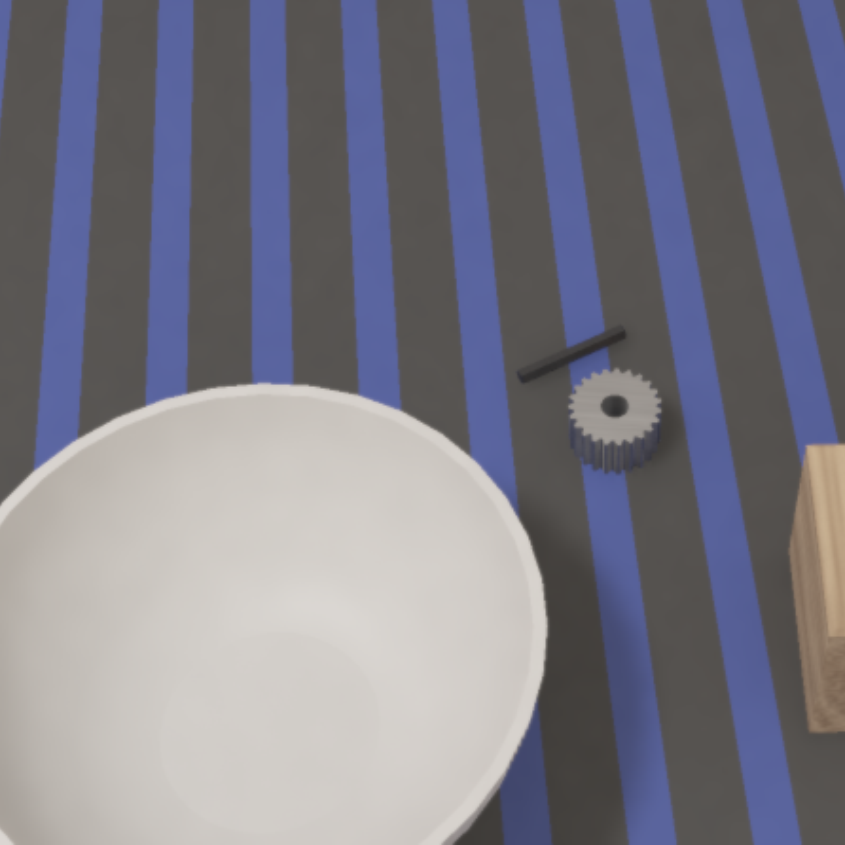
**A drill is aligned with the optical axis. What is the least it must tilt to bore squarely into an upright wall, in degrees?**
55

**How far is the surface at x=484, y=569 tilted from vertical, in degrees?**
23

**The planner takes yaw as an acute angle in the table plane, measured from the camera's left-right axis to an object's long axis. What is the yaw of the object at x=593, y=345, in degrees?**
26

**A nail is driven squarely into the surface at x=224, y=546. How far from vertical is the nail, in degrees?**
49

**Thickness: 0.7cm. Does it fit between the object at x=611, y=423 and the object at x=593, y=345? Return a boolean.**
True

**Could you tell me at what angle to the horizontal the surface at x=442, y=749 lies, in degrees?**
41

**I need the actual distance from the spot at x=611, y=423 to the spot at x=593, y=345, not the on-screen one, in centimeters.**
3.5

